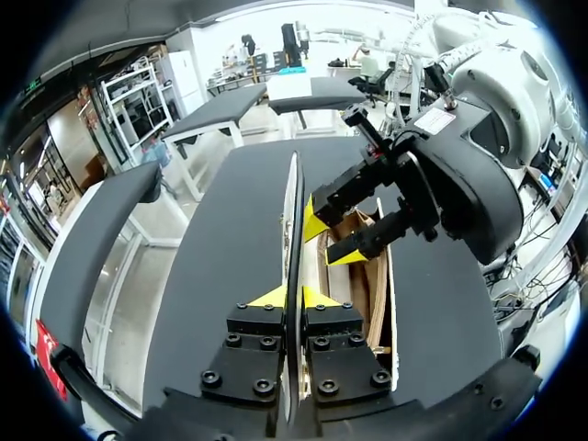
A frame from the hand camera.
Guess how far the spot at pixel (292,330) is from the lens. In m, please. Just the number. 0.087
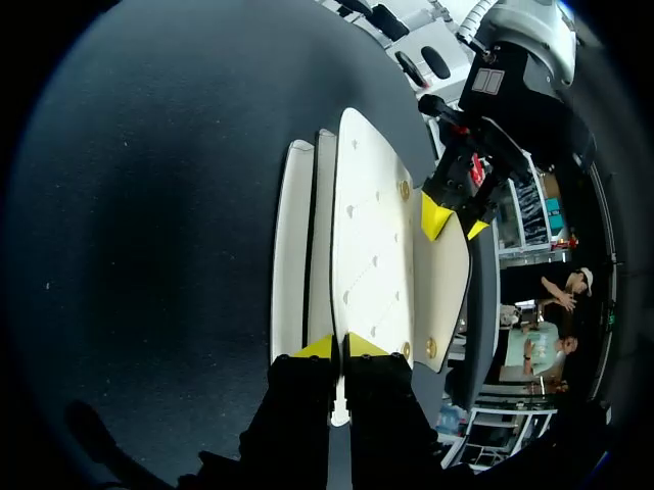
Guess how far the spot at pixel (353,232) is from the lens. In m, please. Just the number. 0.124
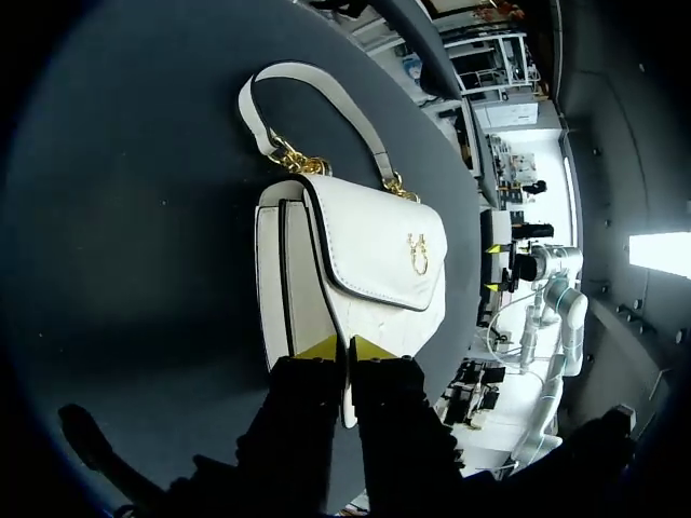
Guess how far the spot at pixel (309,198) is from the lens. In m, please. Just the number. 0.106
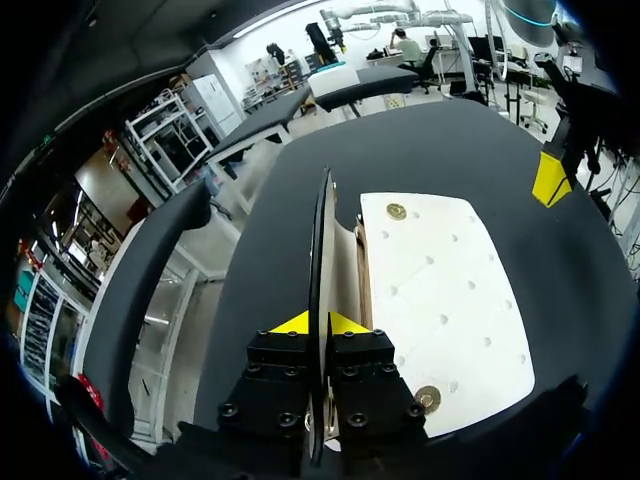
Guess how far the spot at pixel (315,185) is from the lens. In m, please. Just the number. 0.433
